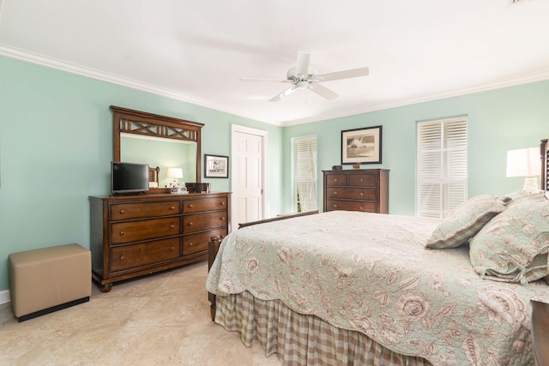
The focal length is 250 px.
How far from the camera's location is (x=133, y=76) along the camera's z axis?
3238 millimetres

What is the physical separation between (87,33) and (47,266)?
7.07 feet

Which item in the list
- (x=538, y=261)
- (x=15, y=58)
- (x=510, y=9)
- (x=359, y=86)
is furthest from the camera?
(x=359, y=86)

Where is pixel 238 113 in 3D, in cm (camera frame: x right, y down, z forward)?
(-71, -135, 484)

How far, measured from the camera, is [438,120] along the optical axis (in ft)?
13.0

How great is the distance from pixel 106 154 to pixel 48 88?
88 centimetres

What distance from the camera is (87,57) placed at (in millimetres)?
2713

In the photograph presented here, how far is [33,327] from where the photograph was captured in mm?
2094

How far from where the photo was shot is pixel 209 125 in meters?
4.36

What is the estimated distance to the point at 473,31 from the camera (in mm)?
2205

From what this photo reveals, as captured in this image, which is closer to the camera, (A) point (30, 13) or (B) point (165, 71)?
(A) point (30, 13)

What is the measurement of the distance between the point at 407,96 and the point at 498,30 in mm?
1776

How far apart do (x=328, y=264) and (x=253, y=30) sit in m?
2.03

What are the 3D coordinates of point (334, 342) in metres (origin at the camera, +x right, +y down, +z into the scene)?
(0.34, 0.92, 1.43)

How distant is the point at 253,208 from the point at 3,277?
3607 millimetres

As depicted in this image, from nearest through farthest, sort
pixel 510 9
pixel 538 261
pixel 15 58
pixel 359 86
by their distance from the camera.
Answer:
pixel 538 261, pixel 510 9, pixel 15 58, pixel 359 86

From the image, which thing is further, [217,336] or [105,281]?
[105,281]

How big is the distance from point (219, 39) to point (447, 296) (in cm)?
258

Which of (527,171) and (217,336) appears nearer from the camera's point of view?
(217,336)

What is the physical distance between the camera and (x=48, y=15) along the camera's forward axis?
202 centimetres

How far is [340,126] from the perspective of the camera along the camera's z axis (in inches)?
196

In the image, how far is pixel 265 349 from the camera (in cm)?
176

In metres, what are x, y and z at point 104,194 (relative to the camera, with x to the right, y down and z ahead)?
(-2.17, 0.14, 3.17)
